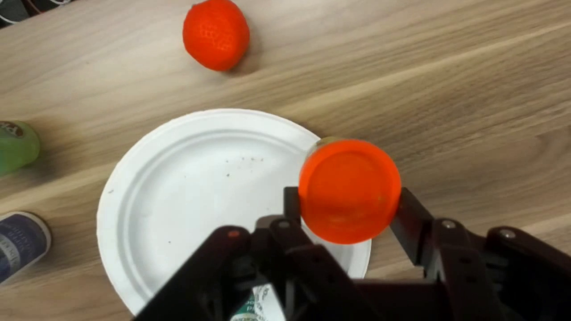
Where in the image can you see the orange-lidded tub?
[350,188]

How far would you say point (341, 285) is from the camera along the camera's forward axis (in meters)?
0.086

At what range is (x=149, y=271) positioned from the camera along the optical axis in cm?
28.4

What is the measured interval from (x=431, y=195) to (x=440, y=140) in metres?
0.047

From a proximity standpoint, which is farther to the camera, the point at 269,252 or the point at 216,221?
the point at 216,221

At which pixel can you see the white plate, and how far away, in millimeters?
[179, 204], 275 millimeters

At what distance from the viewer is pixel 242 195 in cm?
27.4

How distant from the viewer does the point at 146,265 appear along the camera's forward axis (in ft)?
0.927

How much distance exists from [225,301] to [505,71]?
261mm

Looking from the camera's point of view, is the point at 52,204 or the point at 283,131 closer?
the point at 283,131

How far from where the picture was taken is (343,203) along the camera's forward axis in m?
0.160

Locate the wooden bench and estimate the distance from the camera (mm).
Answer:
[446,89], 253 mm

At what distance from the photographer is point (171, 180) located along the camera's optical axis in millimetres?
268

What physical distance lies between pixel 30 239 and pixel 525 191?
405 millimetres

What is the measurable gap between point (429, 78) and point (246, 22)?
0.143m

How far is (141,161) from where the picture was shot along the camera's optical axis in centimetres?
24.4

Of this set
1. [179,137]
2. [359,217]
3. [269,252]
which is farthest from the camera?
[179,137]

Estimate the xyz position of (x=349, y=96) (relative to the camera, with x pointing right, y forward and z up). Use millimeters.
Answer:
(48, 255, 51)

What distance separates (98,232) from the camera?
0.259 metres

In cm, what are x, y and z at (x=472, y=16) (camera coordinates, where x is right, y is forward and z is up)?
(13.6, 24.0, 10.8)
